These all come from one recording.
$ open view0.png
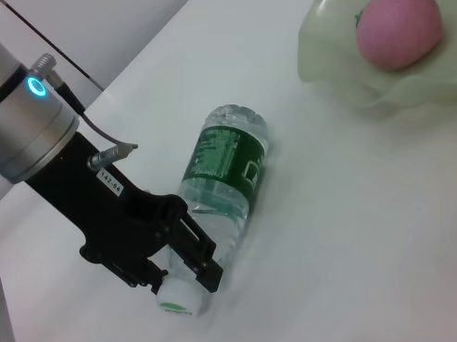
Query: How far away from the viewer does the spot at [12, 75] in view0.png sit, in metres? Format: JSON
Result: {"result_m": 0.321}
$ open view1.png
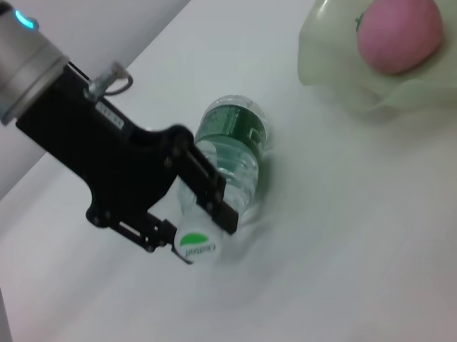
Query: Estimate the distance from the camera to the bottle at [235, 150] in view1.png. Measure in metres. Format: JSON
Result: {"result_m": 0.433}
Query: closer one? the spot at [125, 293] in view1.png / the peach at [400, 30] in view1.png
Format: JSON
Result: {"result": "peach at [400, 30] in view1.png"}
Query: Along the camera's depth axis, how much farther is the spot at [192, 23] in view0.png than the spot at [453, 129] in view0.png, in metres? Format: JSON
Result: {"result_m": 0.396}
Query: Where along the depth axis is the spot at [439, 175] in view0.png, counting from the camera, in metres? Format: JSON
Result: {"result_m": 0.370}
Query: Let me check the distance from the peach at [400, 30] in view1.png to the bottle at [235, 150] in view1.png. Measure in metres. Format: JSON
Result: {"result_m": 0.151}
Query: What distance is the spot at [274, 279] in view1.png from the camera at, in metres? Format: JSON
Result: {"result_m": 0.407}
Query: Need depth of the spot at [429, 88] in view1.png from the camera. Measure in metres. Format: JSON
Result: {"result_m": 0.348}
